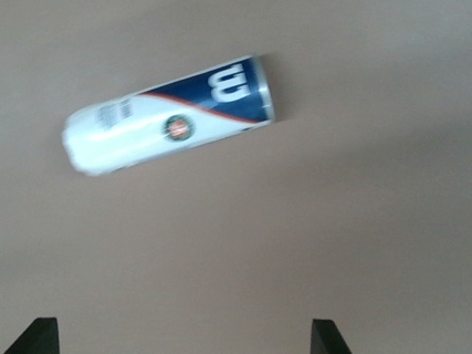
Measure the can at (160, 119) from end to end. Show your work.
Physical size: about 21.3 cm
Edges: (66, 149), (268, 86)
Apparent size = sqrt((268 - 66)^2 + (149 - 86)^2) = 212 px
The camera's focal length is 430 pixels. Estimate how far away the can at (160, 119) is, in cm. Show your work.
Depth = focal length * physical size / apparent size = 430 * 21.3 / 212 = 43.2 cm
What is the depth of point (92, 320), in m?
0.558
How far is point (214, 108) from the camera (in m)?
0.415
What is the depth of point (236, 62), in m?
0.422
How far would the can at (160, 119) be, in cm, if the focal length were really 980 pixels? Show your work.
Depth = focal length * physical size / apparent size = 980 * 21.3 / 212 = 98.5 cm
